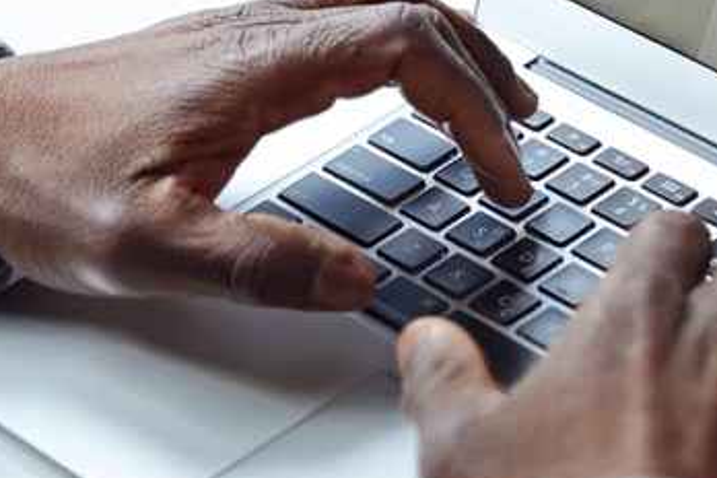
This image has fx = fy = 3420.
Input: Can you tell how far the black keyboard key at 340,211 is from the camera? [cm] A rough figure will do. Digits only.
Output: 100
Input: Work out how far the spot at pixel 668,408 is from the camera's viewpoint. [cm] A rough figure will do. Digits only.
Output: 87
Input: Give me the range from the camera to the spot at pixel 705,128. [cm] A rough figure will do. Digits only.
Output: 102
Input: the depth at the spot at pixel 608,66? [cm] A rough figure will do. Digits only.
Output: 104
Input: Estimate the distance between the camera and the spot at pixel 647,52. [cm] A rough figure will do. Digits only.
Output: 103
